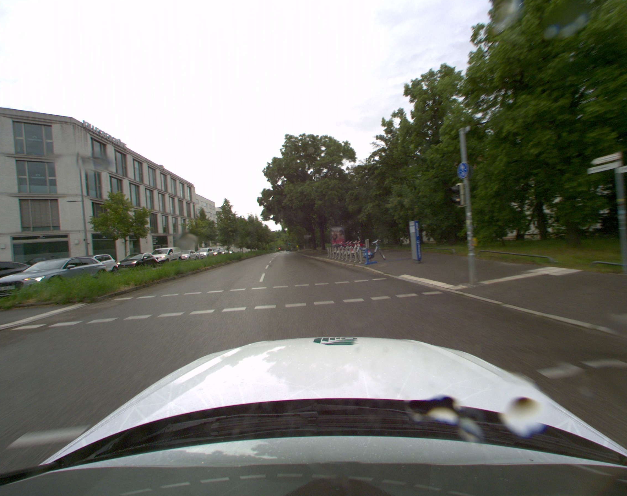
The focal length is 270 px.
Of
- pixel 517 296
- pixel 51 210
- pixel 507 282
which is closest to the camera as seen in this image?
pixel 517 296

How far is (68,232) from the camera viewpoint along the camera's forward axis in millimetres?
30975

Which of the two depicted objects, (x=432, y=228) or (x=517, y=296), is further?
(x=432, y=228)

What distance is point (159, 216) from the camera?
49.4m

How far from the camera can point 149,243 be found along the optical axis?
1790 inches

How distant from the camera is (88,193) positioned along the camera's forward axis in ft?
109

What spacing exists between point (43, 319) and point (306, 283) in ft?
21.3

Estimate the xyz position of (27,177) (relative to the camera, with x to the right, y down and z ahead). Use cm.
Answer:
(-2964, -729, 2975)

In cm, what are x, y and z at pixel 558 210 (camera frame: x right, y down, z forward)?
(949, -144, 962)

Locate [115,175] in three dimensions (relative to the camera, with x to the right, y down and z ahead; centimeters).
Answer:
(-2668, -979, 3781)

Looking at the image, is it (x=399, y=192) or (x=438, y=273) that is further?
(x=399, y=192)

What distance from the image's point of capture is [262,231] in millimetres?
57530

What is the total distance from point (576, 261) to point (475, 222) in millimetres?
7235

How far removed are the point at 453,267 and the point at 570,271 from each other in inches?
129

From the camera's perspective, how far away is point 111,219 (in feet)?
92.9

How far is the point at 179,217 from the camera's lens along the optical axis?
5755 centimetres

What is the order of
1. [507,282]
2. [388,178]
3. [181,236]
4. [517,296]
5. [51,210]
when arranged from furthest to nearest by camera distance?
[181,236] > [51,210] > [388,178] > [507,282] > [517,296]

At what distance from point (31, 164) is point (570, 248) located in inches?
1855

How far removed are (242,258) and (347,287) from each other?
25.9 m

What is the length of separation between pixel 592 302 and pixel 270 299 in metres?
6.79

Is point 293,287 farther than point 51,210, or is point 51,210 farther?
point 51,210

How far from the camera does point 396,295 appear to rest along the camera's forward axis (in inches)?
261

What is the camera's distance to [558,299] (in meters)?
4.98
